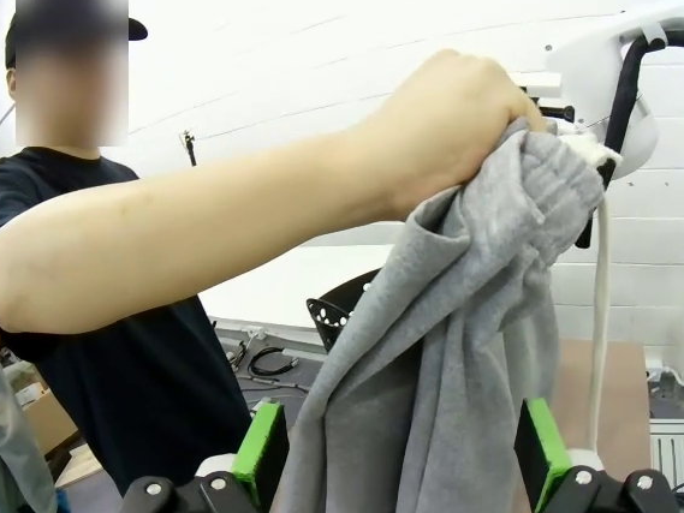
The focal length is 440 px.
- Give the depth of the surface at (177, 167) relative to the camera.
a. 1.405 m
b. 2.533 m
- b
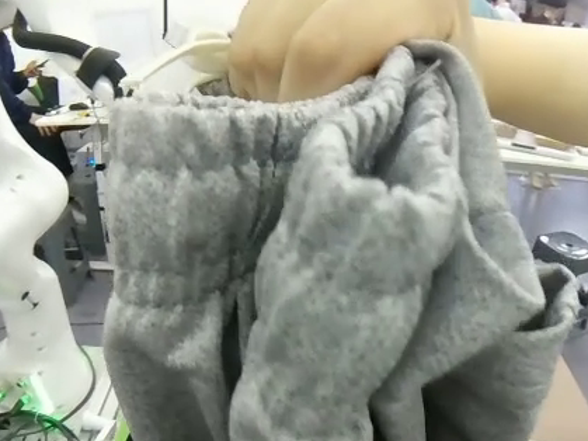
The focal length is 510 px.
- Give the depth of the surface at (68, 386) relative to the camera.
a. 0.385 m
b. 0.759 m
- b
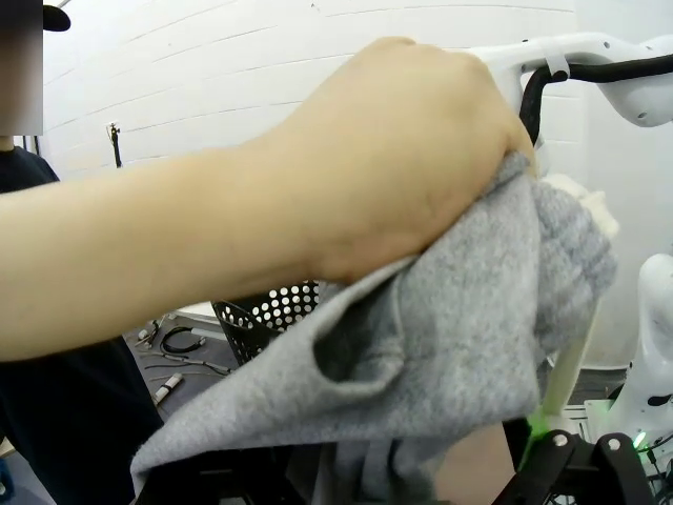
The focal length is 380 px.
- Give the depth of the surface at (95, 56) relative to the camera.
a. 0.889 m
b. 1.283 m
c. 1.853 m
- c
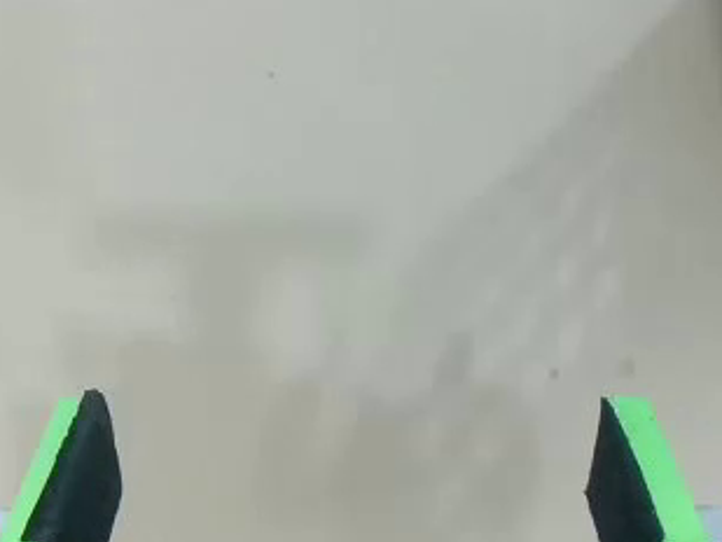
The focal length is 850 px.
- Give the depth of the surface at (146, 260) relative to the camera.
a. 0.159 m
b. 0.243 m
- b
